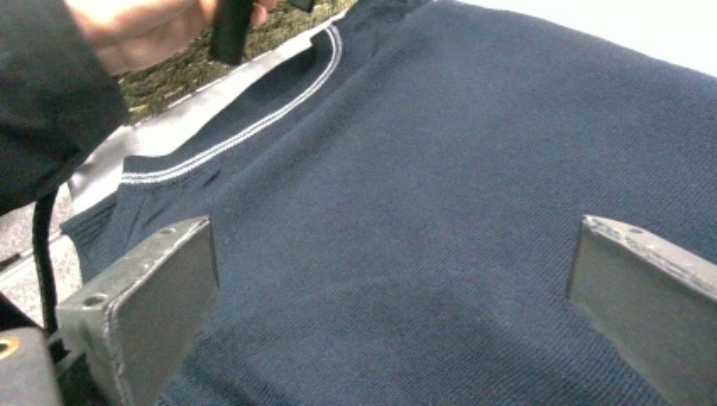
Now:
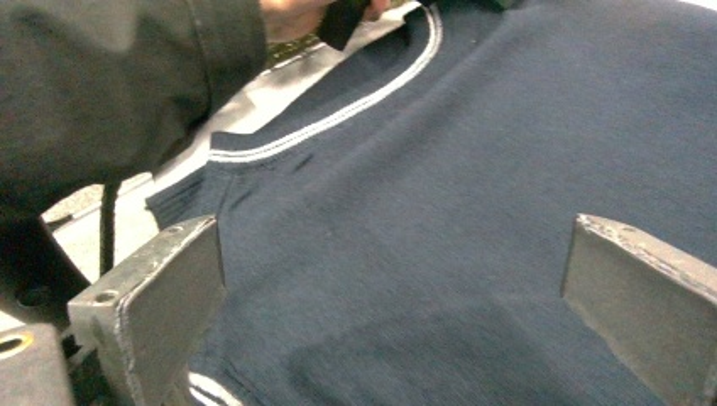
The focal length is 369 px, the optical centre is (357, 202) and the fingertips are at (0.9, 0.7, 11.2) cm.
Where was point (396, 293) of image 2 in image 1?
[279, 286]
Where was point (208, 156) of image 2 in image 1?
[121, 179]
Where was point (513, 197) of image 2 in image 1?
[389, 193]
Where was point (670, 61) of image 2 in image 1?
[524, 66]
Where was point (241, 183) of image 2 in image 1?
[153, 202]
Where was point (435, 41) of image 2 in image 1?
[336, 58]
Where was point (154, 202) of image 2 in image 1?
[68, 226]
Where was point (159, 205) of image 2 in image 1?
[74, 229]
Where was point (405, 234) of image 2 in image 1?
[293, 234]
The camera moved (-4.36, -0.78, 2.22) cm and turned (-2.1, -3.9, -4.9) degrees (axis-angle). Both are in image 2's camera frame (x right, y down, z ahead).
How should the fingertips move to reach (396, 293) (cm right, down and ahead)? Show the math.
Same point in image 1: (279, 286)
Lens distortion: small
With the camera's turn undone = (279, 286) rotated by (2.1, 3.9, 4.9) degrees = (299, 265)
Shift in x = 299 - 396 = -97 px
Pixels from centre = 299 - 357 = -58 px
Depth = (focal length × move right - pixels from centre × move ahead) / shift = (369 × (-4.36) - (-58) × 2.22) / (-97) = (-1608.84 - (-128.76)) / (-97) = -1480.08 / (-97) = 15.3 cm
Right of the camera = (x - centre x) × depth / focal length = (396 - 357) × 15.3 / 369 = 1.6 cm
Down from the camera = (y - centre y) × depth / focal length = (293 - 202) × 15.3 / 369 = 3.8 cm
Offset = (right, down, depth) - fingertips = (1.6, 3.8, 15.3) - (0.9, 0.7, 11.2) = (0.7, 3.1, 4.1) cm
Would closing now pinch that exact spot? no
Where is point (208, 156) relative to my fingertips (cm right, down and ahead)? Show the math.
Same point in image 1: (121, 179)
Lens distortion: small
With the camera's turn undone = (121, 179) rotated by (2.1, 3.9, 4.9) degrees = (157, 148)
Shift in x = 157 - 208 = -51 px
Pixels from centre = 157 - 357 = -200 px
Depth = (focal length × move right - pixels from centre × move ahead) / shift = (369 × (-4.36) - (-200) × 2.22) / (-51) = (-1608.84 - (-444)) / (-51) = -1164.84 / (-51) = 22.8 cm
Right of the camera = (x - centre x) × depth / focal length = (208 - 357) × 22.8 / 369 = -9.2 cm
Down from the camera = (y - centre y) × depth / focal length = (156 - 202) × 22.8 / 369 = -2.8 cm
Offset = (right, down, depth) - fingertips = (-9.2, -2.8, 22.8) - (0.9, 0.7, 11.2) = (-10.1, -3.5, 11.6) cm
Would closing now pinch that exact spot? no
